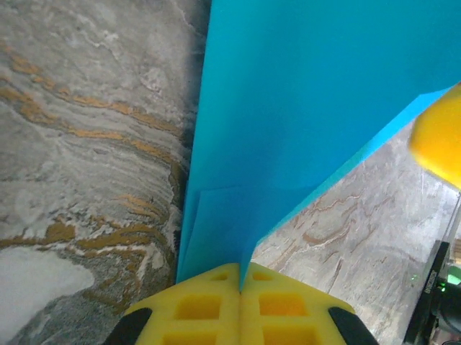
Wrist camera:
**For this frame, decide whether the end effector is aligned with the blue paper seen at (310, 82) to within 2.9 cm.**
No.

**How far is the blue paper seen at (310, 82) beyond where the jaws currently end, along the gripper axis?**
0.5 in.

